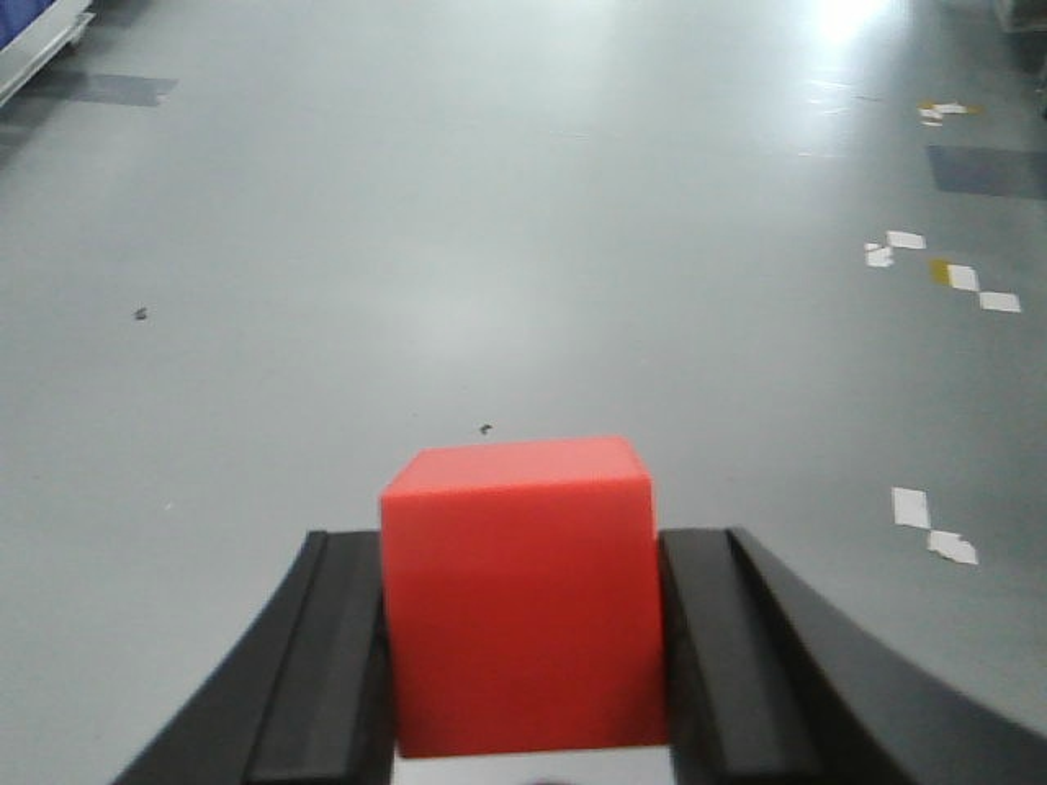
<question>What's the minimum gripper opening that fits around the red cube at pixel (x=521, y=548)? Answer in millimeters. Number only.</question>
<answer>34</answer>
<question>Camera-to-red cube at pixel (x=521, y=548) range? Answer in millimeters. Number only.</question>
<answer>99</answer>
